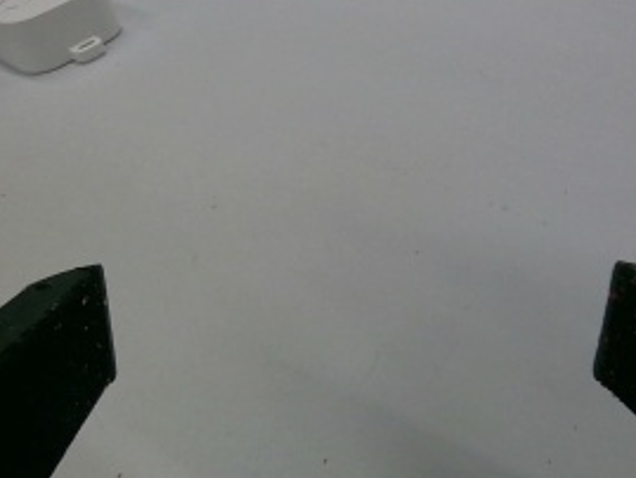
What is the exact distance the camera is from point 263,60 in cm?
28.6

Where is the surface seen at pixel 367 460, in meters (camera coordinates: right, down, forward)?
(0.013, 0.060, 0.138)

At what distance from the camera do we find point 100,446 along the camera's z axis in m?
0.145

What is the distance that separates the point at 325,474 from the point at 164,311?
0.256 ft

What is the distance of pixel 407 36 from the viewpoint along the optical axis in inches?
11.50

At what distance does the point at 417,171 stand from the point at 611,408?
0.365ft

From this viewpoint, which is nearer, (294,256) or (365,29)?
(294,256)

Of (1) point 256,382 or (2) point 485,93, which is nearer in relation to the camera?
(1) point 256,382

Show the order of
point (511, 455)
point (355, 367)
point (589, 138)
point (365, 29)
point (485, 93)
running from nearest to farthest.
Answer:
point (511, 455) → point (355, 367) → point (589, 138) → point (485, 93) → point (365, 29)

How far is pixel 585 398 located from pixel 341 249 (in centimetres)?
9.0

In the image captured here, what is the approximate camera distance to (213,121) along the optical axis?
0.820ft

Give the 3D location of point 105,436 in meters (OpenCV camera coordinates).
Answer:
(-0.062, 0.058, 0.147)

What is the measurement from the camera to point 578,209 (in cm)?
19.4

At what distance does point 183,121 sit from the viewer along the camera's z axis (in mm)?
252

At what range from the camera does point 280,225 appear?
0.199m

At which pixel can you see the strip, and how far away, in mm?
(22, 5), 285 mm

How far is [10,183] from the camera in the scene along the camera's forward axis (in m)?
0.229

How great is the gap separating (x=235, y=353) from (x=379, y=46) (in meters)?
0.199
